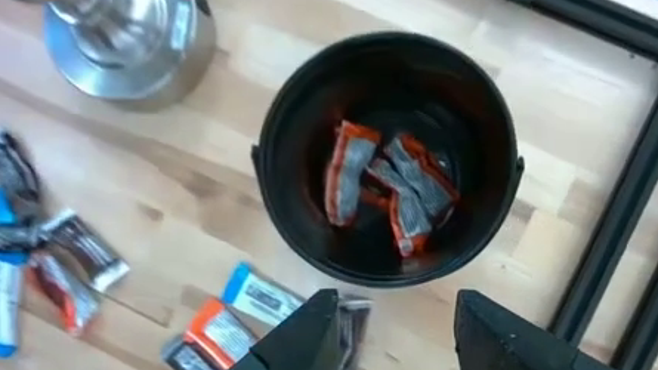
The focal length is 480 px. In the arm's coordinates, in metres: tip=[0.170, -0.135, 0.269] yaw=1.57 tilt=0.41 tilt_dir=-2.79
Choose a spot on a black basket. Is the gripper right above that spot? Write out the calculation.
Black basket: at (389, 159)
Going straight down, the gripper lands at: (427, 275)
Offset right in the image ~ -0.032 m
Offset up in the image ~ 0.086 m
Image right, in the arm's axes = (cos(yaw), sin(yaw)) = (cos(1.57), sin(1.57)) = (0.001, 1.000)
Image up, in the arm's axes = (-sin(yaw), cos(yaw)) = (-1.000, 0.001)
Move = offset right * image right + offset up * image up = -0.032 * (0.001, 1.000) + 0.086 * (-1.000, 0.001) = (-0.086, -0.032) m
Goal = tip + move = (0.170, -0.135) + (-0.086, -0.032) = (0.084, -0.167) m
Length of the move = sqrt((-0.086)**2 + (-0.032)**2) = 0.092 m
Lined up (within 0.02 m)? 0.092 >= 0.02, so no
